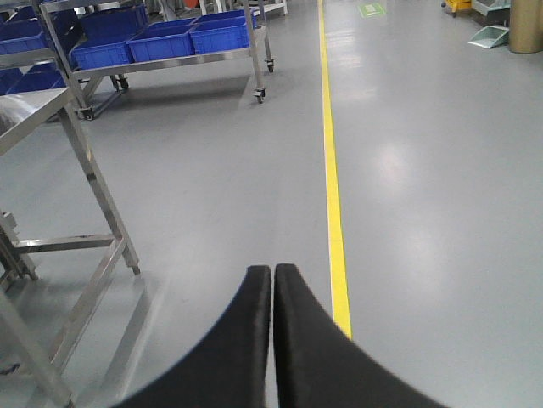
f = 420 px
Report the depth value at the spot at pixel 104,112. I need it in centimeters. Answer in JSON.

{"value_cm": 351.3}

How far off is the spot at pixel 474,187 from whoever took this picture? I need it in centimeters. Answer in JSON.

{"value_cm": 184.3}

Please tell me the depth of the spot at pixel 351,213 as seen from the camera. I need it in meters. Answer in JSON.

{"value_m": 1.816}

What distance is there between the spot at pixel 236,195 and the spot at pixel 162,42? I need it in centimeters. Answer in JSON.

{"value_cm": 158.2}

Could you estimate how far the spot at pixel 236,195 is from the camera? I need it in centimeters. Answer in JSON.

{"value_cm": 207.7}

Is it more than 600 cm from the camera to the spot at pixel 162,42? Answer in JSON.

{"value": false}

